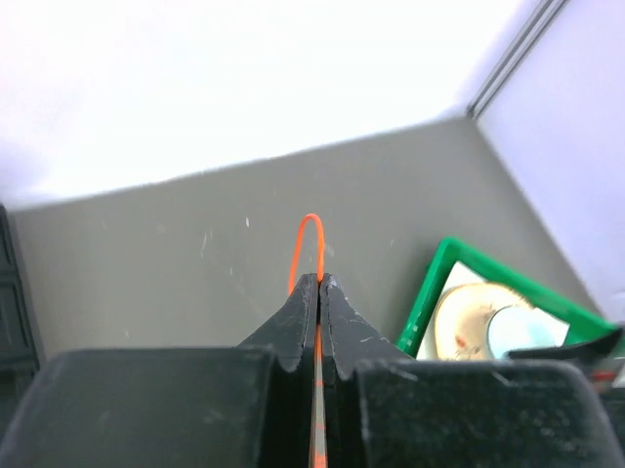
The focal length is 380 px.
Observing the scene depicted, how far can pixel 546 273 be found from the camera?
2.301 feet

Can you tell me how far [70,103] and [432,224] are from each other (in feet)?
1.953

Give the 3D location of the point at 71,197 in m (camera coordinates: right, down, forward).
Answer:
(-0.402, -0.061, 0.618)

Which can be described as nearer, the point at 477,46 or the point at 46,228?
the point at 46,228

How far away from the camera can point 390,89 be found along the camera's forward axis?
71.6 cm

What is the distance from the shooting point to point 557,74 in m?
0.690

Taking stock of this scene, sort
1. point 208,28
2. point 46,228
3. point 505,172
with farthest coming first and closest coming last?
1. point 505,172
2. point 46,228
3. point 208,28

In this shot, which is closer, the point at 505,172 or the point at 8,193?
the point at 8,193

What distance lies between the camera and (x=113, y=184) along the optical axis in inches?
25.04

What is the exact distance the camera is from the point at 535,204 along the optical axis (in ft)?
2.528

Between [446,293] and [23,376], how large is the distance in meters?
0.587

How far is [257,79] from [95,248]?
0.359 meters

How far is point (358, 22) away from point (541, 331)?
0.531 m

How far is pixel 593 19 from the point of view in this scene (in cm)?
61.2

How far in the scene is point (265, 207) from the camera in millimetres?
662

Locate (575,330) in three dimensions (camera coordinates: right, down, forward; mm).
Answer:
(435, 161, 635)

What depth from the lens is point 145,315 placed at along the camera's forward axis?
553mm

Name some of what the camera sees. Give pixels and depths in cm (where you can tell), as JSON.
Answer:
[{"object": "orange strand", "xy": [320, 248]}, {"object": "back wall", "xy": [195, 78], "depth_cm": 53.4}]
